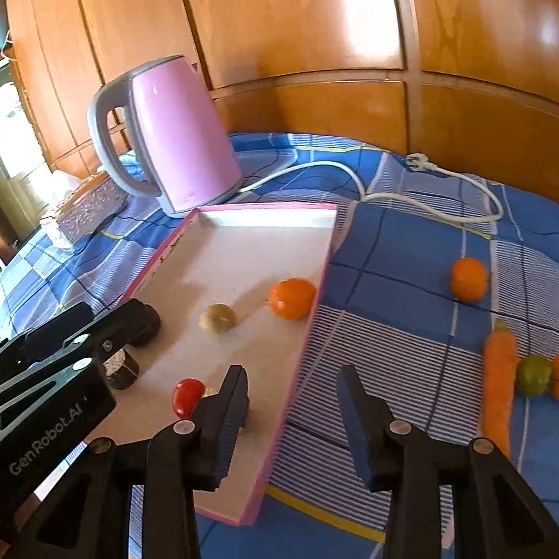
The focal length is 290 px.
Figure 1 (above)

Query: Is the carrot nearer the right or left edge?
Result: right
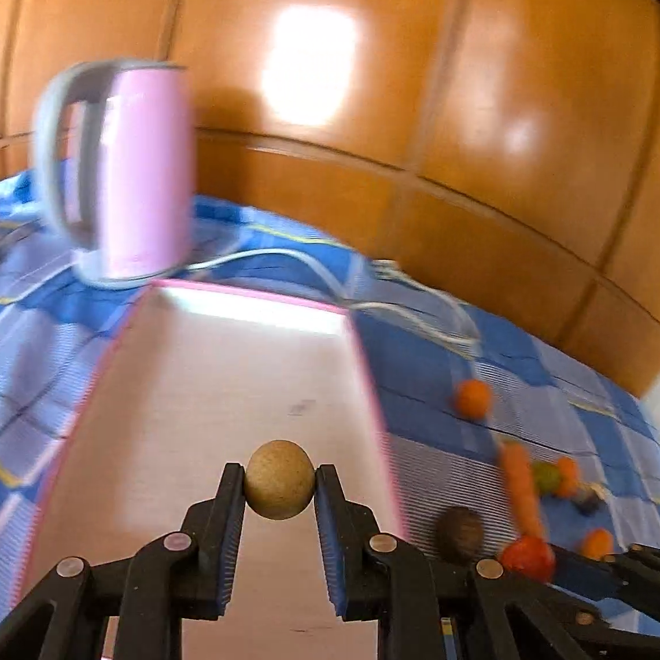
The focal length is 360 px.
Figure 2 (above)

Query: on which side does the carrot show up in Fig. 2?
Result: right
